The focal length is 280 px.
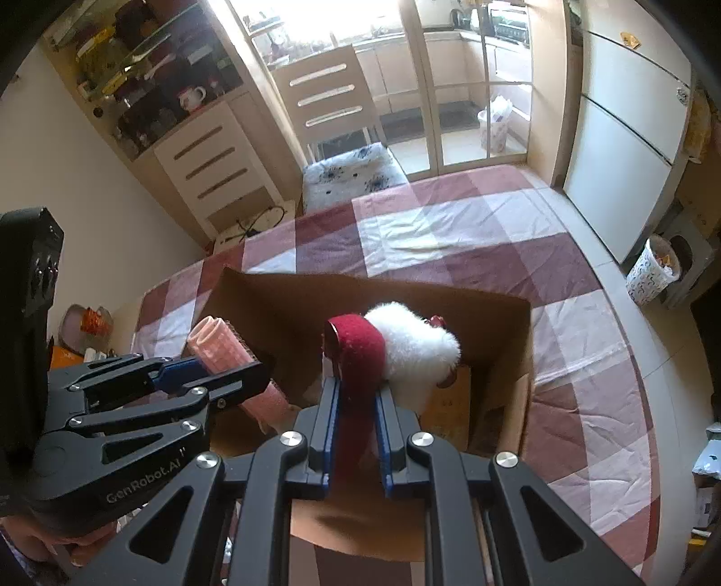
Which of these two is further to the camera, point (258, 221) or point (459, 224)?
point (258, 221)

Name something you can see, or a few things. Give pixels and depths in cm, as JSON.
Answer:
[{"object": "yellowish carton", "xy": [445, 405], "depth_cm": 22.8}, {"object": "box", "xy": [360, 293], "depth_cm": 18.2}]

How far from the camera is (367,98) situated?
0.891 m

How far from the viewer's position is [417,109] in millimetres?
1195

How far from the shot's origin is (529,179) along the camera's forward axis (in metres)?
1.307

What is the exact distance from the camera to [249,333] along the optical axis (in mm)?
248

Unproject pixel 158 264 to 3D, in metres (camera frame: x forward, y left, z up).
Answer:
(0.977, 0.854, 0.208)

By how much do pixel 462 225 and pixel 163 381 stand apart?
1.303 ft

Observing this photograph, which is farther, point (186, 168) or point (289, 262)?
point (186, 168)

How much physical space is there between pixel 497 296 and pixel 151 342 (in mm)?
584

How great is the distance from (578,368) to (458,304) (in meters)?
0.224

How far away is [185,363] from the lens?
0.140 meters

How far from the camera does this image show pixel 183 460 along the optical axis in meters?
0.072

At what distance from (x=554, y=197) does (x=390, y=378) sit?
67.96 inches

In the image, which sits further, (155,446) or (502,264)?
(502,264)

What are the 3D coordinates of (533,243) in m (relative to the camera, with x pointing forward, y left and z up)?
(0.324, -0.254, 0.098)

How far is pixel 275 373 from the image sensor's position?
28.9 cm

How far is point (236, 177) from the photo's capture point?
0.927m
